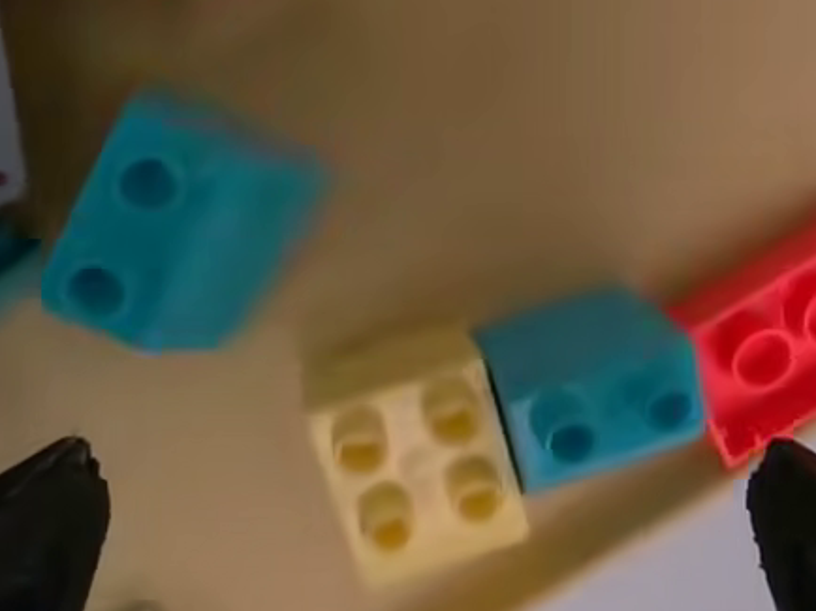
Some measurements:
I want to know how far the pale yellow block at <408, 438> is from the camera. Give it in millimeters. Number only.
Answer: 126
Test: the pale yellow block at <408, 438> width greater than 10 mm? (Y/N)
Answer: Y
